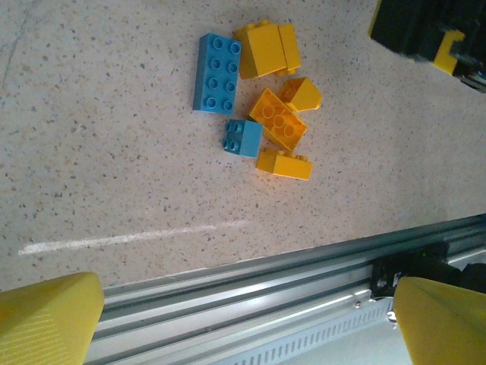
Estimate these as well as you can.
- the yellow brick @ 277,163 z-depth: 28.6cm.
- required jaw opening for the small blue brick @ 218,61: 3.5cm.
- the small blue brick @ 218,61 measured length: 6.2cm.
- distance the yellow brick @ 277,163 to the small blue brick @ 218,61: 10.6cm.
